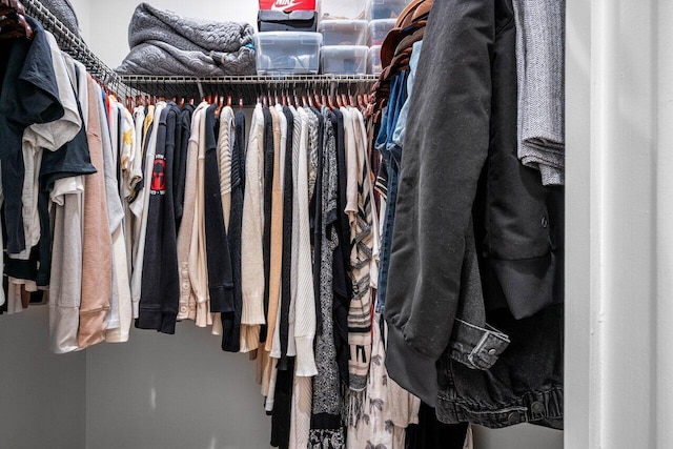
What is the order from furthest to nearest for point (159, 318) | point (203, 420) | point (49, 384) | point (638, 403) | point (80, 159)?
point (203, 420), point (49, 384), point (159, 318), point (80, 159), point (638, 403)

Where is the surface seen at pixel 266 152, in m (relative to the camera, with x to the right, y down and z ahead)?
(-0.24, -0.25, 1.49)

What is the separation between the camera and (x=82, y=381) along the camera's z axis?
6.25 feet

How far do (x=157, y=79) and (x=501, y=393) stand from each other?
1607 mm

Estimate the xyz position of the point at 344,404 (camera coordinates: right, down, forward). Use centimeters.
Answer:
(3, 64, 154)

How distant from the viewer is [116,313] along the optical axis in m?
1.21

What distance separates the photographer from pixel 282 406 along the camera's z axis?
1.52 meters

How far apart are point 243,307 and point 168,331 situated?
237mm

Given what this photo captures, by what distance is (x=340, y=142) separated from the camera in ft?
4.90

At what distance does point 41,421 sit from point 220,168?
1133mm

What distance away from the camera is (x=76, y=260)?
3.51ft

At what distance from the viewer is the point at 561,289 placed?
574mm

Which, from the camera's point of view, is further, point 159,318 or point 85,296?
point 159,318

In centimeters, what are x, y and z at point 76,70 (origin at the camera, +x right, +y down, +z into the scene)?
(-68, -40, 112)

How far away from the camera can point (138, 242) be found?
4.53 feet

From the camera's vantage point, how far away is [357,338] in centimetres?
144

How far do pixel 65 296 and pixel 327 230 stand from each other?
757mm

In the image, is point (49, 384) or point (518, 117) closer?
point (518, 117)

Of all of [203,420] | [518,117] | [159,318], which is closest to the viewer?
[518,117]

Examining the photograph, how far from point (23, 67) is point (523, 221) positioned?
3.40 feet

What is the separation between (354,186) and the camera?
144 cm

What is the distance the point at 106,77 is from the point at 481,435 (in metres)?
1.89

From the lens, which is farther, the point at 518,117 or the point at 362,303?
the point at 362,303
